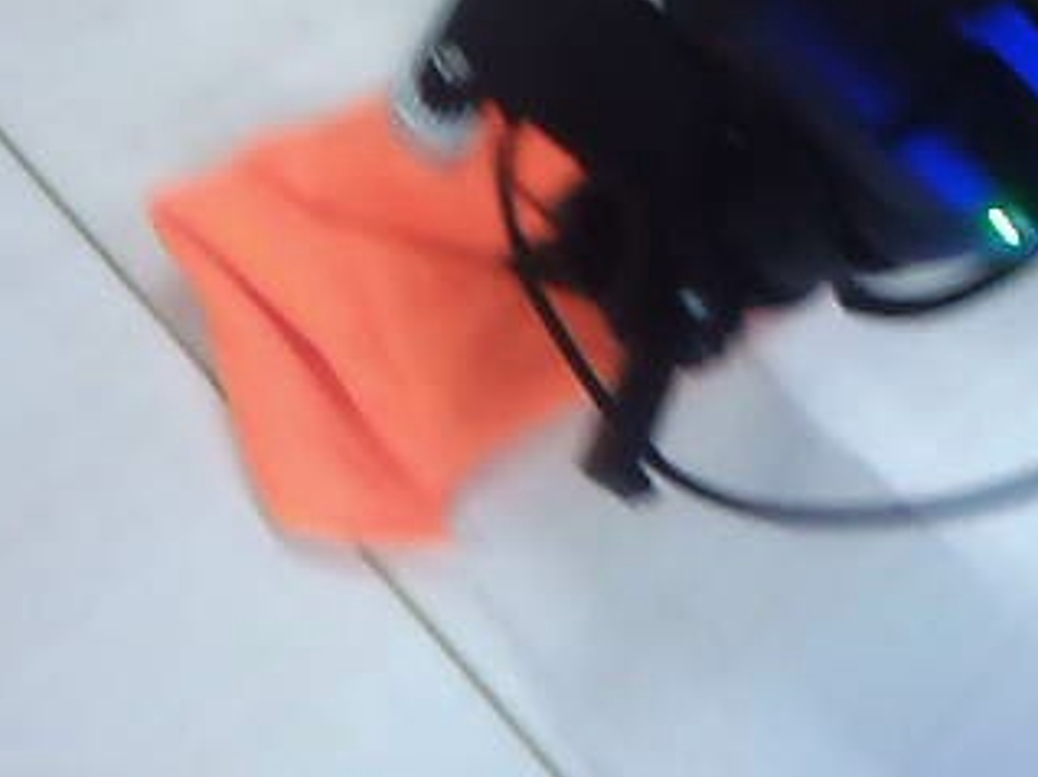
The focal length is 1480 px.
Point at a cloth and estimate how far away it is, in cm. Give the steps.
Pixel: (386, 360)
Opposite edges: (224, 387), (511, 277)
Apparent span = sqrt((511 - 224)^2 + (387 - 277)^2) = 307 px
True span: about 9.1 cm
Distance from the camera = focal length * true span / apparent span = 1480 * 9.1 / 307 = 43.9 cm
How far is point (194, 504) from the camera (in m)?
0.43
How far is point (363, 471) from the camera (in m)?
0.43
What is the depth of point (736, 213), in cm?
36.7
